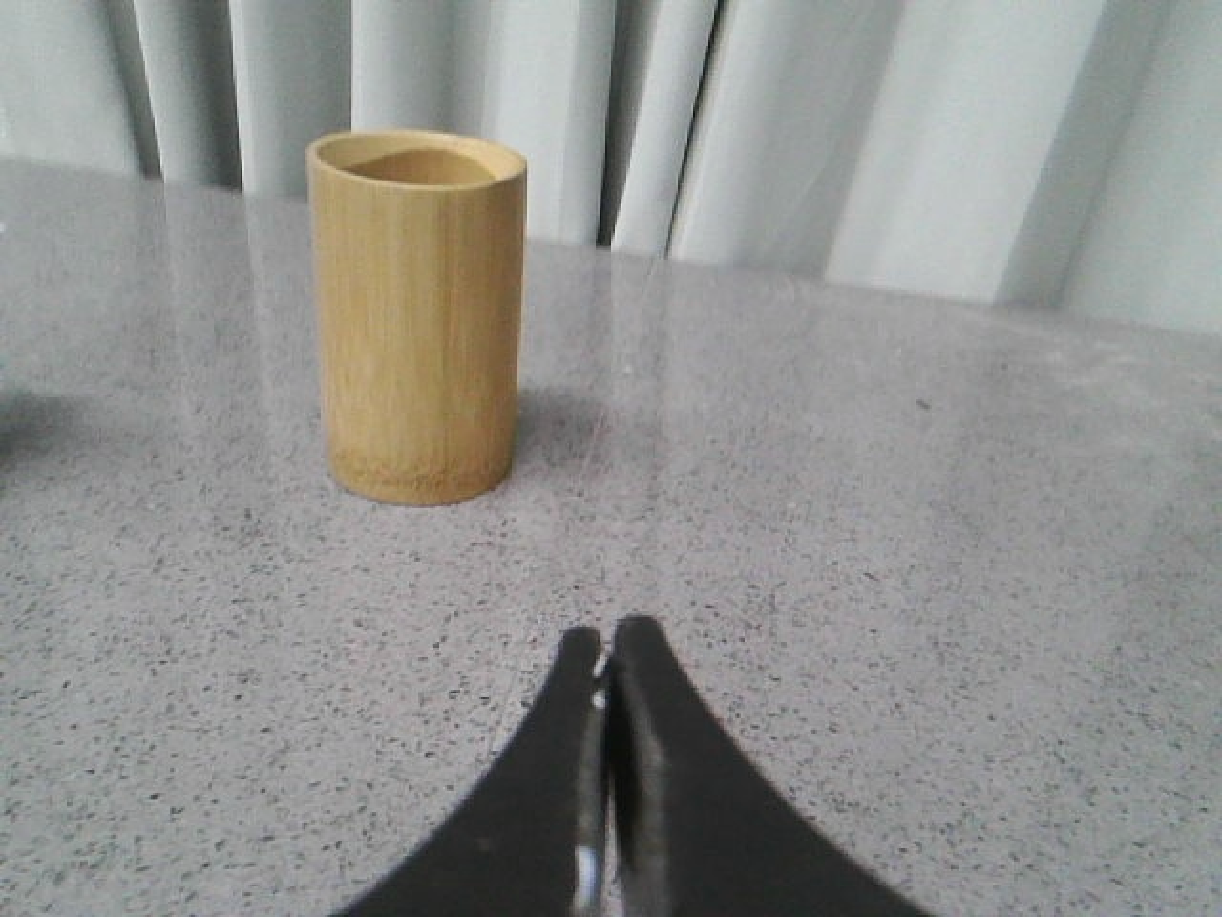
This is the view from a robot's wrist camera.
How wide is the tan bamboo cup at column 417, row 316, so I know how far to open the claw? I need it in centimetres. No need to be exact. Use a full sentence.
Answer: Edge to edge, the tan bamboo cup at column 417, row 316 spans 8 cm.
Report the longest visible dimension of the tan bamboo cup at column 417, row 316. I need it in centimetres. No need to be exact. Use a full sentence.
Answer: The overall length of the tan bamboo cup at column 417, row 316 works out to 15 cm.
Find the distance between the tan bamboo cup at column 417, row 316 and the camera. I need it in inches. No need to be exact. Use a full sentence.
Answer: The camera is separated from the tan bamboo cup at column 417, row 316 by 13 in.
